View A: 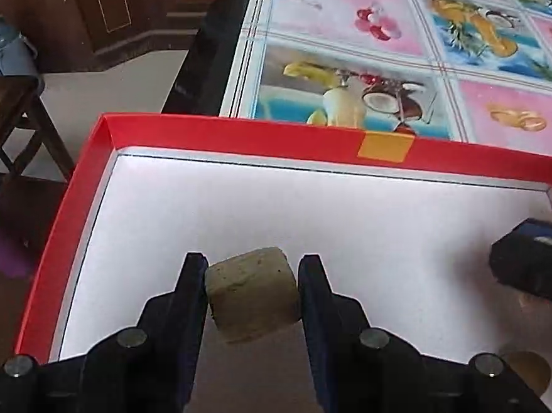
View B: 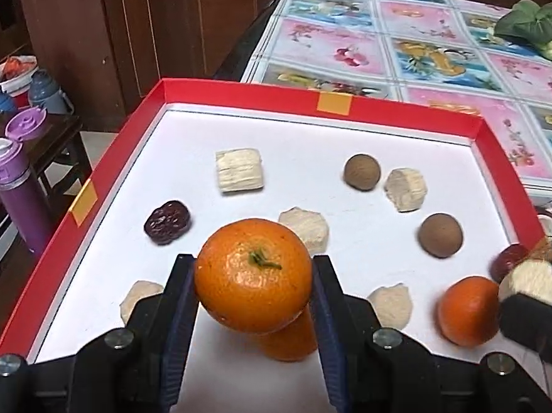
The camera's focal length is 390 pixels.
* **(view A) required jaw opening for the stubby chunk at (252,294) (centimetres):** 2.5
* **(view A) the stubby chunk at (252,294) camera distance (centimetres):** 10.3
